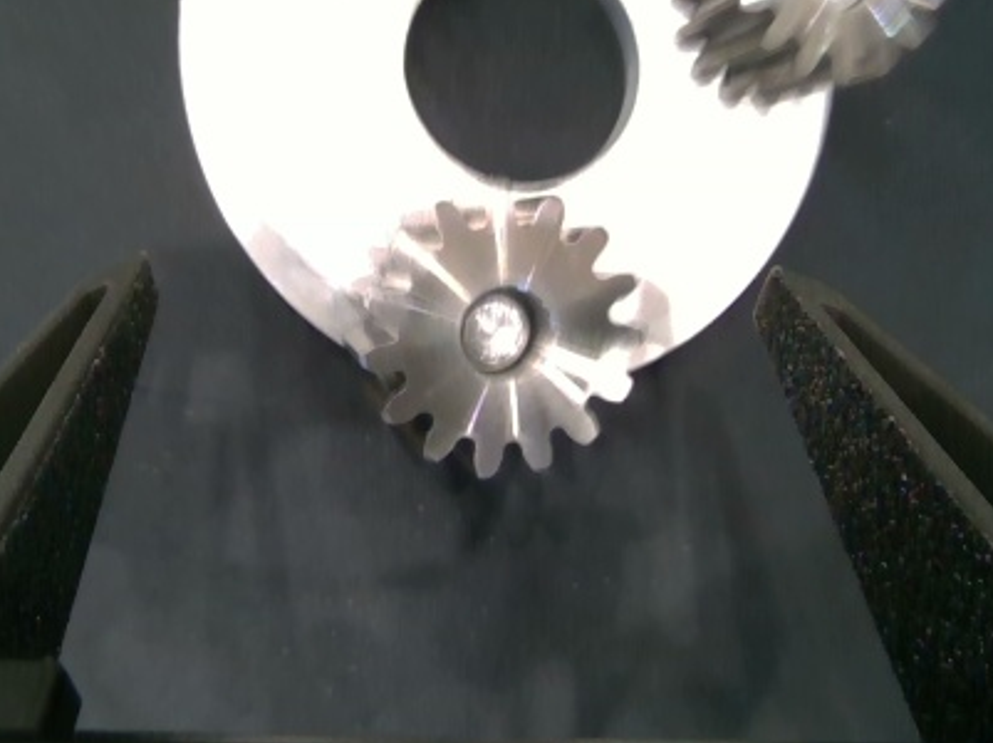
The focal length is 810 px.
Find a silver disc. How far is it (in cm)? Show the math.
Pixel: (323, 159)
Opposite edges: (189, 117), (825, 117)
Apparent size = 825 - 189 = 636 px
Physical size ≈ 13.6 cm
Distance from the camera = focal length · physical size / apparent size = 810 · 13.6 / 636 = 17.3 cm
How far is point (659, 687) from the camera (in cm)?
19.3
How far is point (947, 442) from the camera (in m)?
0.092
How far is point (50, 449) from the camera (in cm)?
8.6
